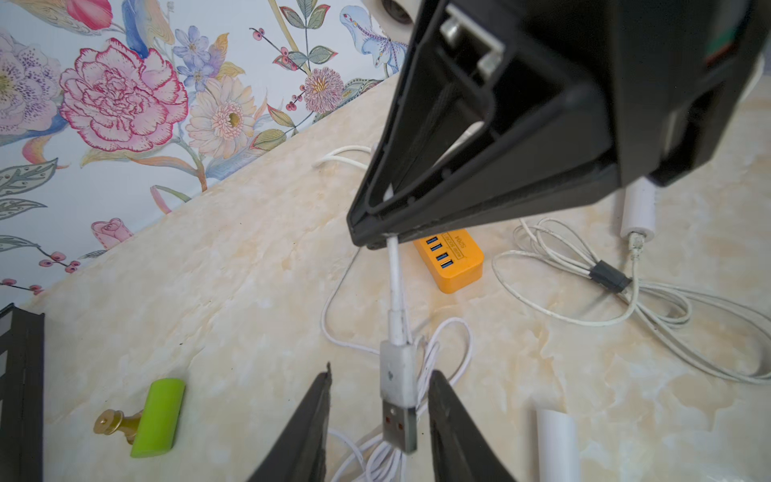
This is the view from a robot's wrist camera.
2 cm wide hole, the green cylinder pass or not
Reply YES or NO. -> NO
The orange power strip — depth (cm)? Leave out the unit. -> 27.2
